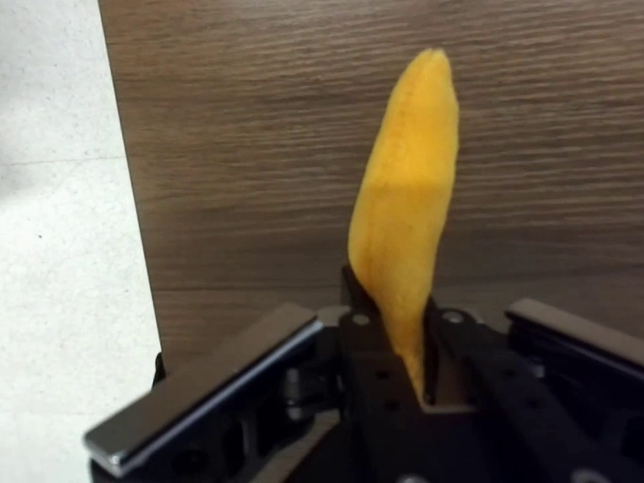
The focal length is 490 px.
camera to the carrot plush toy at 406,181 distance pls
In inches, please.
5.2 in
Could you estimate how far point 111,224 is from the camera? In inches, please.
39.5 in
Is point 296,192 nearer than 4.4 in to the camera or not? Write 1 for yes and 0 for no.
0
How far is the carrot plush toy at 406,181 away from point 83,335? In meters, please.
1.150 m
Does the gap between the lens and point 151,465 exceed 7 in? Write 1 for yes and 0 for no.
0
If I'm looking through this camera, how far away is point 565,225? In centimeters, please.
20.9 cm
